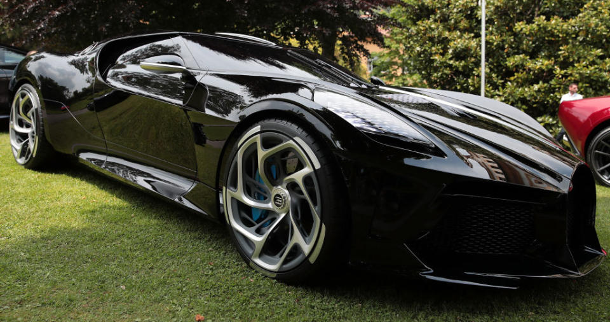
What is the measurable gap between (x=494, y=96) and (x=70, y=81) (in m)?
9.20

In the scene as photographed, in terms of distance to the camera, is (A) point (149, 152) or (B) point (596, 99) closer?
(A) point (149, 152)

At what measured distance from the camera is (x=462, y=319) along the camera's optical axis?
71.5 inches

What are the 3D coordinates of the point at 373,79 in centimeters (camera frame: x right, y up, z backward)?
(52, 62, -350)

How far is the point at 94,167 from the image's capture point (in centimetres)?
321

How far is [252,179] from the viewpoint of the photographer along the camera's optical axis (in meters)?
2.23

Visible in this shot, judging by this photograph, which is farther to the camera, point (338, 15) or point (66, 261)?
point (338, 15)

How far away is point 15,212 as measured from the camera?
2852 mm

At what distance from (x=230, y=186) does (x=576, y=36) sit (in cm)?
991

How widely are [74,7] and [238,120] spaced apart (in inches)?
279

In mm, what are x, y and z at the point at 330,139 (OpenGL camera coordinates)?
(104, 89, -1859)

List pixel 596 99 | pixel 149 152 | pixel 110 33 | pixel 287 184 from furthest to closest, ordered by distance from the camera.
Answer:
pixel 110 33, pixel 596 99, pixel 149 152, pixel 287 184

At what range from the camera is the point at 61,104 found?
11.5 ft

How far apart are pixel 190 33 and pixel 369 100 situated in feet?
4.71

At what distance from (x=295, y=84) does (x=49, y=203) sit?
6.60 ft

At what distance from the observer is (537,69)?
9.80 metres

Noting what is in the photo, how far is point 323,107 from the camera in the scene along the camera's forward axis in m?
1.95

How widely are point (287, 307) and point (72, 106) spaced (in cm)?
246

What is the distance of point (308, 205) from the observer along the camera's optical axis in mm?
2029

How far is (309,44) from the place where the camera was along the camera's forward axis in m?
9.92

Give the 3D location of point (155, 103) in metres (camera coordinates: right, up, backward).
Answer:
(-0.86, 0.33, -2.66)

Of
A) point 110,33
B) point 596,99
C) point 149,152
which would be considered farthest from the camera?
point 110,33
